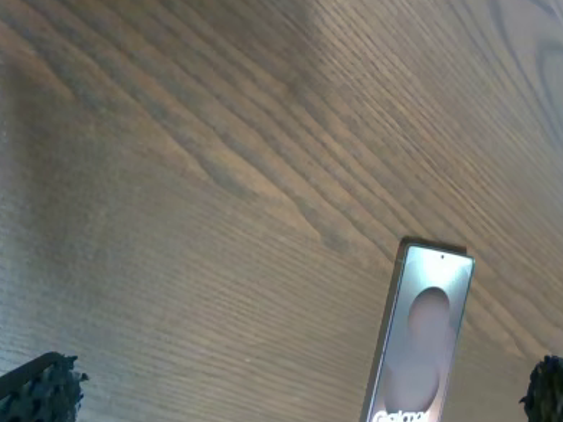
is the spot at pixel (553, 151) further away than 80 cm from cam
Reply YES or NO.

NO

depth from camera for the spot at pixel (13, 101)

About 20.6 cm from the camera.

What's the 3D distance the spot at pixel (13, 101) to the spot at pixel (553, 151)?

The distance is about 43.6 cm.

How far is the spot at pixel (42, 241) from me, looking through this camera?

It's roughly 21.7 cm from the lens.

